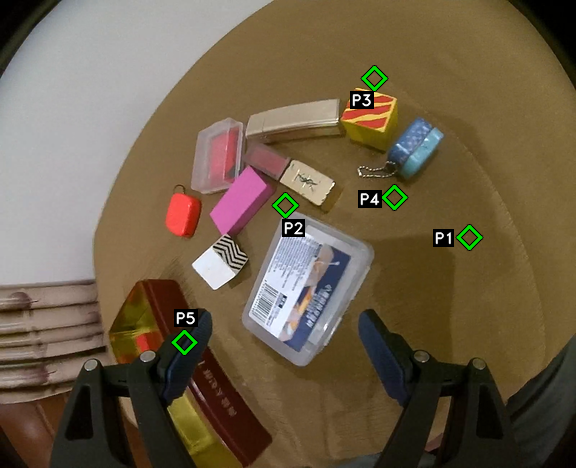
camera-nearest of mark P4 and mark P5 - Mark P5
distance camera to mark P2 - 21.7 cm
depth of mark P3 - 16.1 cm
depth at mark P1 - 13.5 cm
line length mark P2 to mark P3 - 16.2 cm
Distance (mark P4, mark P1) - 7.5 cm
